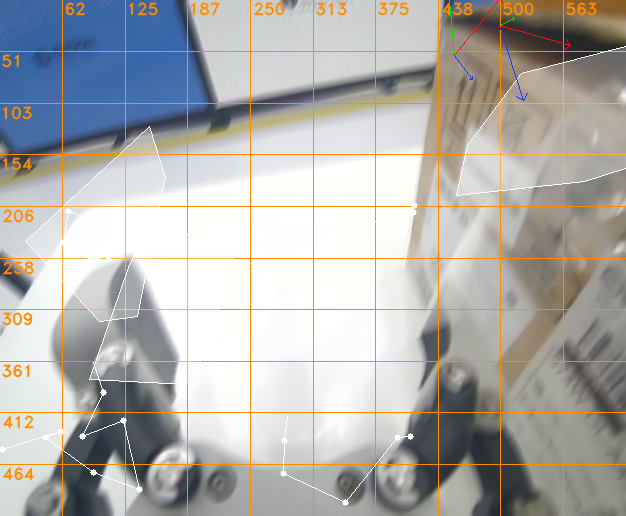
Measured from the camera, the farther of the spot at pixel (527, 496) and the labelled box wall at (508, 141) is the labelled box wall at (508, 141).
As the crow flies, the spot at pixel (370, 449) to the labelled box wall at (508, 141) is eleven centimetres.
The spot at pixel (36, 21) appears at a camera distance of one hundred fifty centimetres.
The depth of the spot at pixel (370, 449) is six centimetres.
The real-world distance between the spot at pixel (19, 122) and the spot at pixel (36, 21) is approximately sixty-eight centimetres.
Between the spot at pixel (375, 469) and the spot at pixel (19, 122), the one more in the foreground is the spot at pixel (375, 469).
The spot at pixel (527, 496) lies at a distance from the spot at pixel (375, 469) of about four centimetres.
